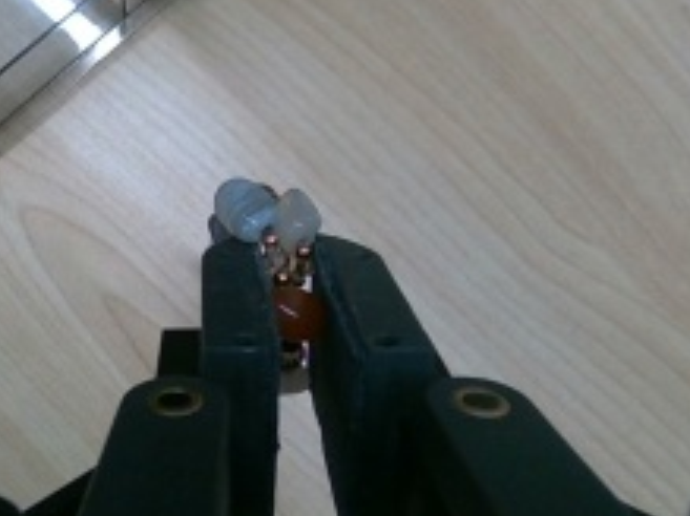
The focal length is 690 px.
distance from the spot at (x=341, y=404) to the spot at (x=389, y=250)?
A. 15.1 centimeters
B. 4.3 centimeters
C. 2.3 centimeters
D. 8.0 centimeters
A. 15.1 centimeters
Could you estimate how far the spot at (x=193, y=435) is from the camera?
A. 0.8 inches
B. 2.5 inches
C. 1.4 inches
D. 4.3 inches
B. 2.5 inches
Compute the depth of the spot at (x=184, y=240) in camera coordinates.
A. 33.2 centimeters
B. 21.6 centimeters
B. 21.6 centimeters
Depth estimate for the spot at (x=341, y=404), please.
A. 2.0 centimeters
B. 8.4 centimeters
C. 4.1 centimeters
B. 8.4 centimeters
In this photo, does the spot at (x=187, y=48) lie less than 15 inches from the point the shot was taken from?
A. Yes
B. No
A. Yes
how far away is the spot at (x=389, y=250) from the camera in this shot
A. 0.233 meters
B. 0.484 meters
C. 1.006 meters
A. 0.233 meters
